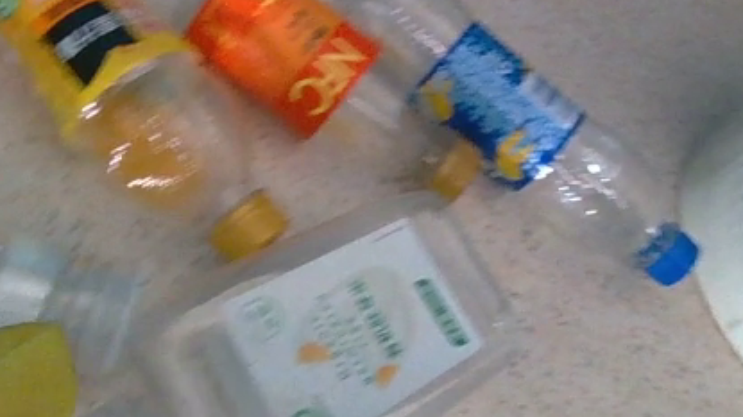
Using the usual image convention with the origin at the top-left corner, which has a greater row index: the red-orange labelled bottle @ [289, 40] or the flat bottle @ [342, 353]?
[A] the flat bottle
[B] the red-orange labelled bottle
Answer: A
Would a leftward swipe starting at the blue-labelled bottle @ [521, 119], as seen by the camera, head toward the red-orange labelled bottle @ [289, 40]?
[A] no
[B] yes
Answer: B
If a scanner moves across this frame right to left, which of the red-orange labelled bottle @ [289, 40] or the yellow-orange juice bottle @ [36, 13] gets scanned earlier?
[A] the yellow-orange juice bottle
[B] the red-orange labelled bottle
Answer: B
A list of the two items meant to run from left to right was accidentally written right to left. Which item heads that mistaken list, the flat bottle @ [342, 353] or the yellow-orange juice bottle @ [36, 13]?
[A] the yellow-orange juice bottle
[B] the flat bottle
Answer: B
